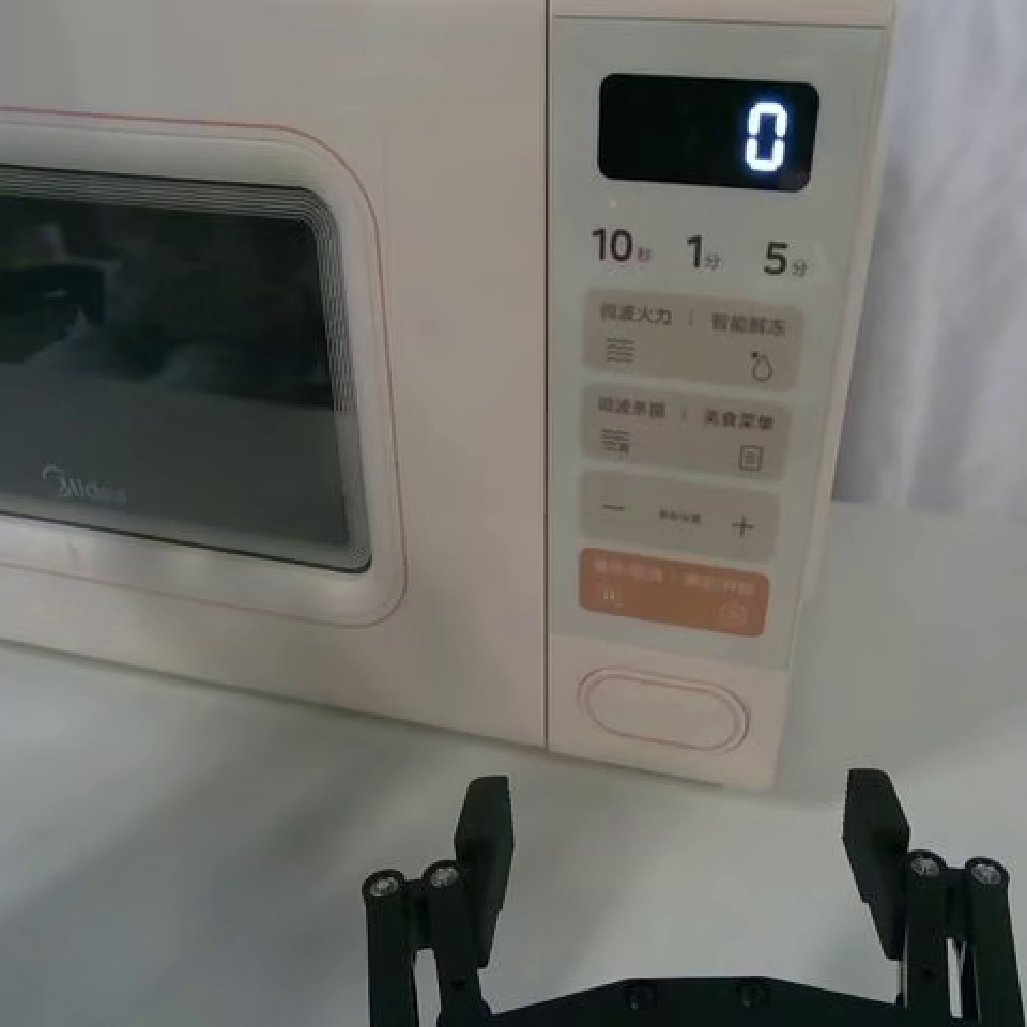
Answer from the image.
How long is it, the orange rectangular key seen at 675,593?
A: 5.8 centimetres
B: 1.3 centimetres
C: 2.8 centimetres
D: 12.1 centimetres
Answer: A
Let me know the depth of the display seen at 709,138.
A: 20.2 centimetres
B: 9.7 centimetres
C: 4.6 centimetres
Answer: A
Identify the one closer to the camera: the button seen at 664,711 or the narrow control panel seen at 694,409.
A: the button
B: the narrow control panel
Answer: B
Let me know the length of the display seen at 709,138.
A: 45.0 centimetres
B: 5.2 centimetres
C: 21.9 centimetres
D: 10.6 centimetres
Answer: B
How long is the button seen at 664,711 physically?
A: 2.9 centimetres
B: 5.6 centimetres
Answer: B
